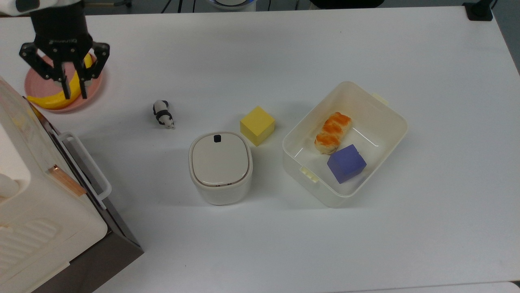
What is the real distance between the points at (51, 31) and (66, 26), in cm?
2.2
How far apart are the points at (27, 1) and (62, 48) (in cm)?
11.4
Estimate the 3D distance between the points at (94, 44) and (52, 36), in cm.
7.0
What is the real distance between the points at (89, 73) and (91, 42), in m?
0.061
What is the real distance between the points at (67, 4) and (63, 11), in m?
0.019
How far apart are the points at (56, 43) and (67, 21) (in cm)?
6.0
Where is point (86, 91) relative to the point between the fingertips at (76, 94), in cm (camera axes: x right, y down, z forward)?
2.1, -0.5, -0.8
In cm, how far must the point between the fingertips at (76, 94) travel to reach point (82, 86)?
3.2
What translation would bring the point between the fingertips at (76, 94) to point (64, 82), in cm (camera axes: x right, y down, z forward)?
-0.5, -1.6, -3.2
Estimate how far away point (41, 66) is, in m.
0.586
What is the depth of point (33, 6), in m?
0.474
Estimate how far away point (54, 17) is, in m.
0.512
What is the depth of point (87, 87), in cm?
63.9
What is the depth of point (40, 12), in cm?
50.6
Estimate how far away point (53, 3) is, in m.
0.490
